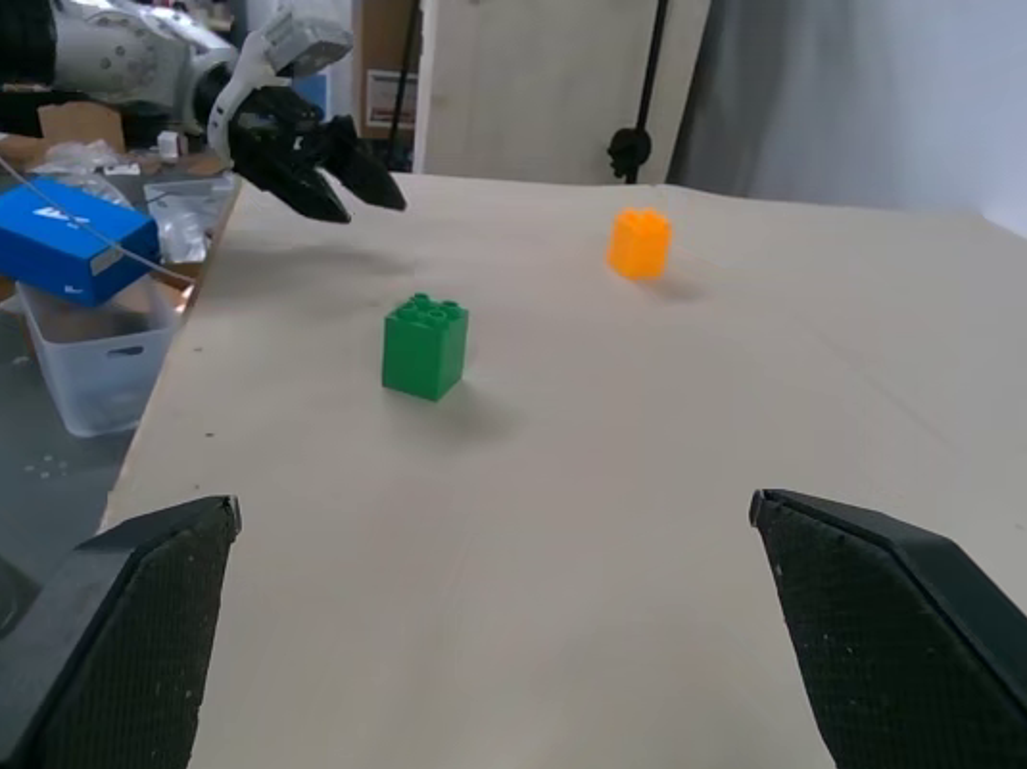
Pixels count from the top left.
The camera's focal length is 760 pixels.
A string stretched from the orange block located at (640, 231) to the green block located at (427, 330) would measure 0.247 m.
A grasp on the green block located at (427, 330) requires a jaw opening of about 0.038 m.
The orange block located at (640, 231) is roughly 0.038 m across.
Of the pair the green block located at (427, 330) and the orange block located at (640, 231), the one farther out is the orange block.
